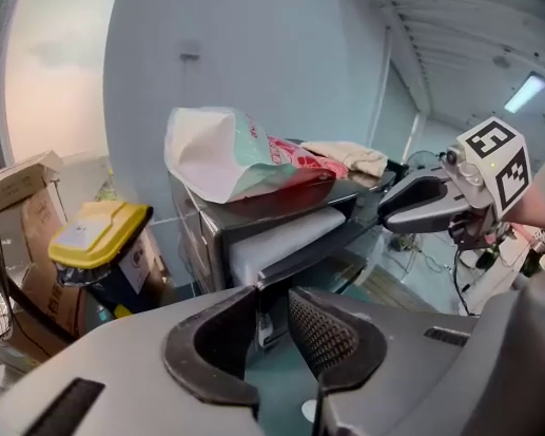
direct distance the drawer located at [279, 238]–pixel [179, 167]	133mm.
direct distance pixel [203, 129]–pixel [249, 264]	126mm.
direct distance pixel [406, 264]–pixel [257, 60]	2539mm.
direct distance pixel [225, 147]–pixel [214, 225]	63mm.
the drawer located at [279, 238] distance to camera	145mm.
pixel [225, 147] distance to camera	116mm.
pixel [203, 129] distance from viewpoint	125mm.
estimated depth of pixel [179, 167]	157mm.
